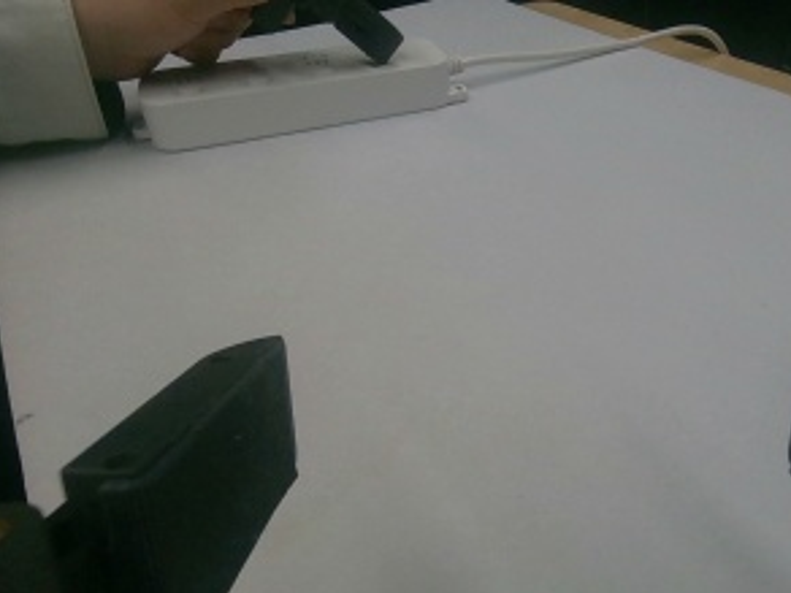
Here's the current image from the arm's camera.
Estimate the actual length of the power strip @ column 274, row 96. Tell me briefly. Roughly 195 mm at its longest.
